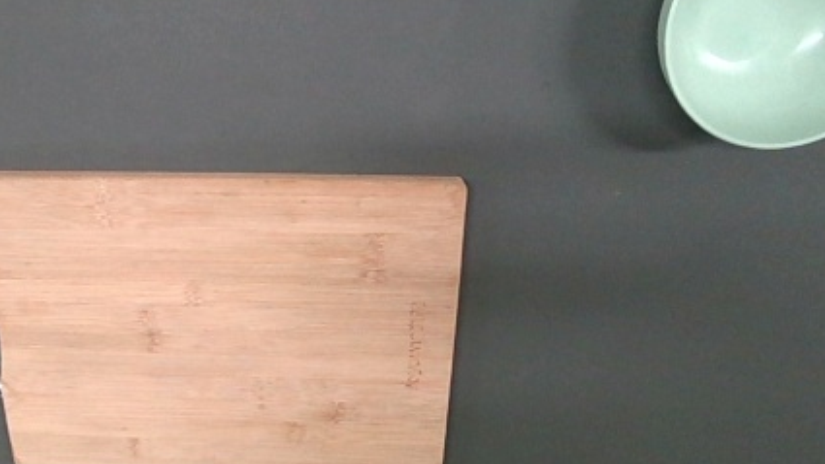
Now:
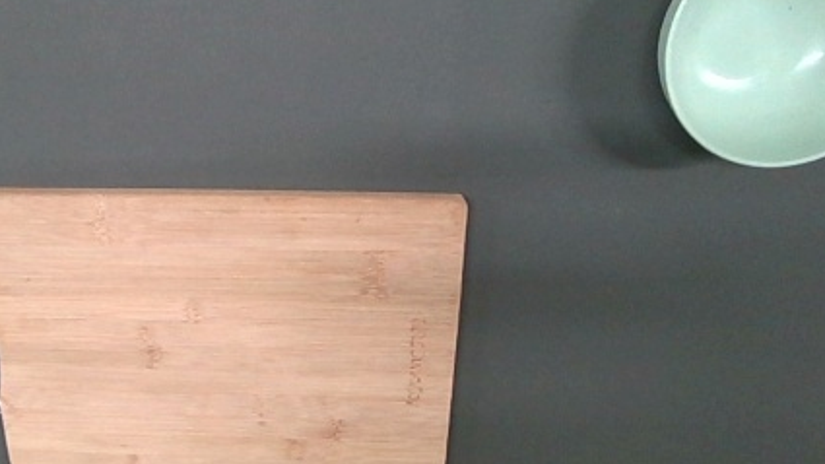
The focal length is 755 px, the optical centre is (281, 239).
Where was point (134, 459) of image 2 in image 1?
[135, 442]
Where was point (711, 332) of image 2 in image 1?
[709, 315]
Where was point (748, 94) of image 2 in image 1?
[748, 76]
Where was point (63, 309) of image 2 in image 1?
[63, 293]
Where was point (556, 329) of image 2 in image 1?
[555, 312]
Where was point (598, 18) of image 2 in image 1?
[598, 0]
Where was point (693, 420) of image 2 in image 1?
[692, 403]
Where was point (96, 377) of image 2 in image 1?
[96, 360]
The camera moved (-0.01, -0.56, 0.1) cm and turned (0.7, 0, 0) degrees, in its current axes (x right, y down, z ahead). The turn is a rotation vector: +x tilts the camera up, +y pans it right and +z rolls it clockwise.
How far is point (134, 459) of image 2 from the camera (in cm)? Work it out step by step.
Match in image 1: (135, 442)
Lens distortion: small
Without the rotation = (135, 442) rotated by (-0.7, 0, 0) degrees = (135, 452)
Parallax in y = 452 - 459 = -7 px, too small to triangulate
Estimated depth ≈ 56.5 cm
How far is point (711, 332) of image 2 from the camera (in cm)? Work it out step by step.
Match in image 1: (709, 315)
Lens distortion: small
Without the rotation = (709, 315) rotated by (-0.7, 0, 0) degrees = (710, 324)
Parallax in y = 324 - 332 = -8 px, too small to triangulate
Estimated depth ≈ 51.3 cm
